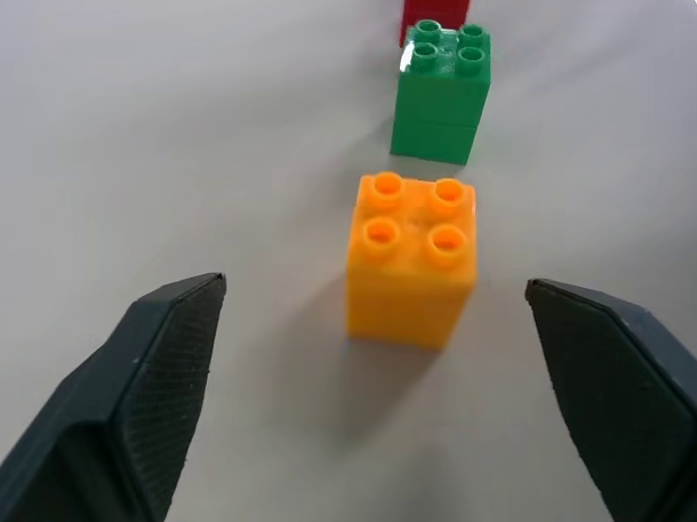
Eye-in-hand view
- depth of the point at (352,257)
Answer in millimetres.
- approx. 112 mm
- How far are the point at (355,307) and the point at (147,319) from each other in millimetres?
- approx. 63 mm
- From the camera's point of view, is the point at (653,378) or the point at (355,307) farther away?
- the point at (355,307)
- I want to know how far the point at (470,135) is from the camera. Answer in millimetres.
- approx. 173 mm
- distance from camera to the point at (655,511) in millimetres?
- approx. 63 mm
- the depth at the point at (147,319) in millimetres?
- approx. 69 mm
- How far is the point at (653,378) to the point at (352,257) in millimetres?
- approx. 66 mm
